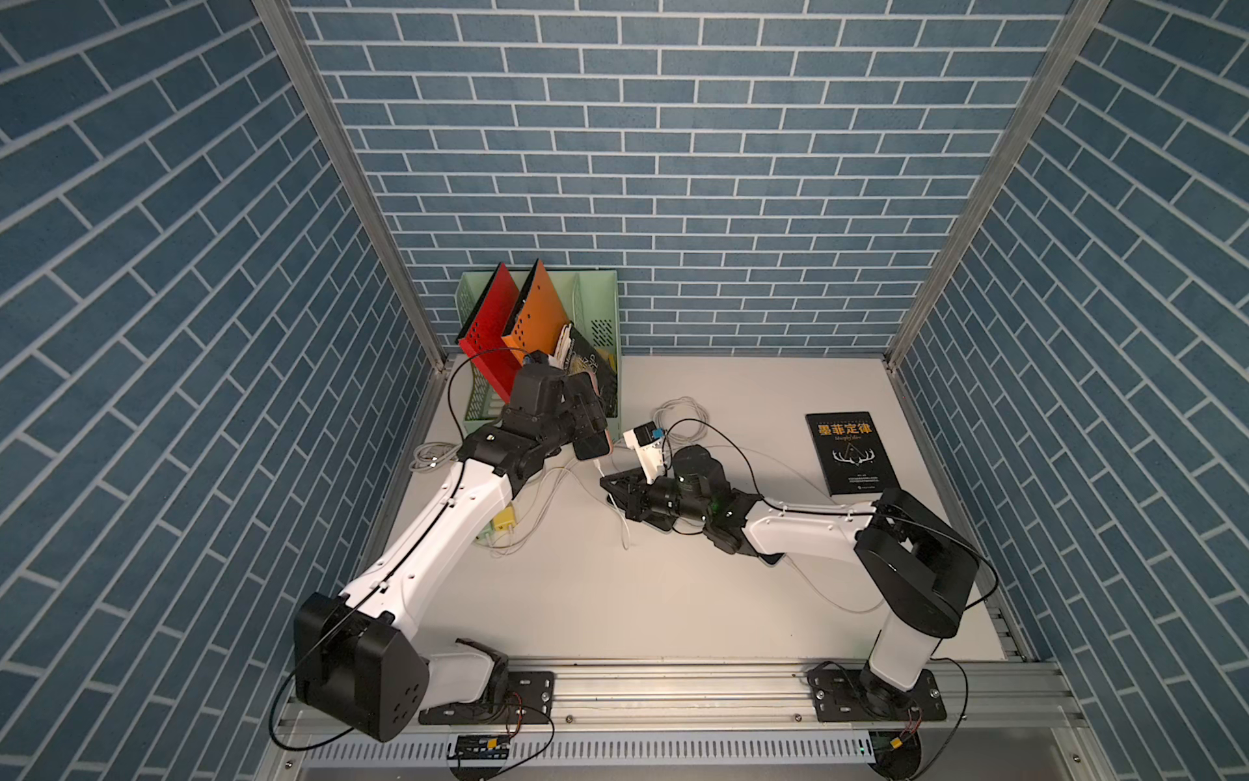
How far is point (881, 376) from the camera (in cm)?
121.9
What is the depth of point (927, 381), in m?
1.143
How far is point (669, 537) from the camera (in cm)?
92.8
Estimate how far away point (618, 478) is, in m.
0.786
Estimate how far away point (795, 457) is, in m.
1.046
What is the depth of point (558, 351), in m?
0.946
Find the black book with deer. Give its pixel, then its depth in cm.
(854, 436), 106.2 cm
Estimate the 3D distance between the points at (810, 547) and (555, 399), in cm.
36.2
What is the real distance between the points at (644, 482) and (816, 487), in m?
0.446
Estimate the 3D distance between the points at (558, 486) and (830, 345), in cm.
78.1
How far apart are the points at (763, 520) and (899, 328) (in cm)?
82.8
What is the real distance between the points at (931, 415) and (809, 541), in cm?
74.8
